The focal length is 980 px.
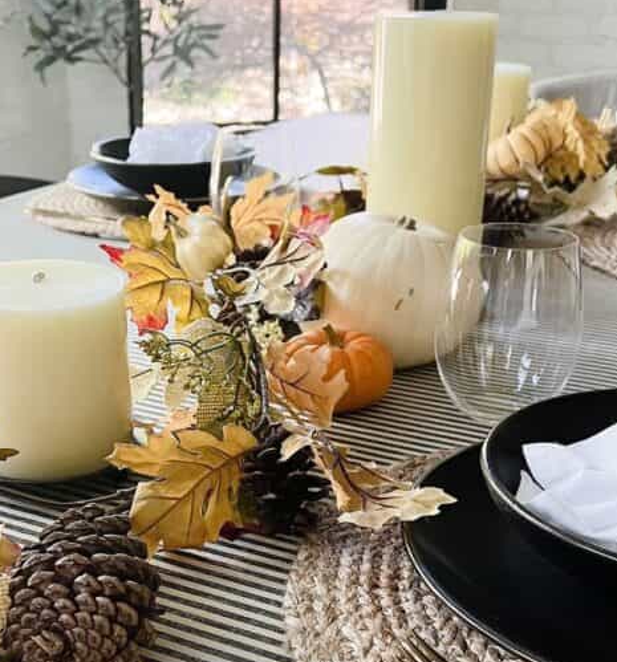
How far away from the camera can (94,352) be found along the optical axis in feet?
1.82

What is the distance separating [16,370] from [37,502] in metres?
0.08

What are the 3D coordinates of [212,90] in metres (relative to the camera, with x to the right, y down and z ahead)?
(-0.32, -0.80, 3.33)

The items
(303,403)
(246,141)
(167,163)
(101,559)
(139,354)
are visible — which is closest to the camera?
(101,559)

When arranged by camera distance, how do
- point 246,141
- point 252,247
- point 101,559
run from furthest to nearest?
point 246,141
point 252,247
point 101,559

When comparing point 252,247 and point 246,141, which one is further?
point 246,141

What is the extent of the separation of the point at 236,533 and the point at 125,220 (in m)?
0.18

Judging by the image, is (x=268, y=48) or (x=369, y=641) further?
(x=268, y=48)

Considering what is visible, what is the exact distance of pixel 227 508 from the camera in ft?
1.59

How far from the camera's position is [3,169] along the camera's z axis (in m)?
2.86

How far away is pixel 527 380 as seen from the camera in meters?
0.65

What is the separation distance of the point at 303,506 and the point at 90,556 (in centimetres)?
15

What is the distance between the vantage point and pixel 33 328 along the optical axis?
54cm

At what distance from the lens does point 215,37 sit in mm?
3040

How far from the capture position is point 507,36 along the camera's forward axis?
324 centimetres

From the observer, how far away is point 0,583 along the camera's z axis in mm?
372

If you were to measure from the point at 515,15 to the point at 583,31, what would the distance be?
8.6 inches

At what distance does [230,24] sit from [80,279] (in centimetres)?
287

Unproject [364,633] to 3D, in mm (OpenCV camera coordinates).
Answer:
(25, 133, 428)

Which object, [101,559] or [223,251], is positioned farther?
[223,251]

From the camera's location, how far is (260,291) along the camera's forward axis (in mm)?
506

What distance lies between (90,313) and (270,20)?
2.89 metres

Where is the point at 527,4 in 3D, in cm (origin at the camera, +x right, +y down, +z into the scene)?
(69, -102, 320)
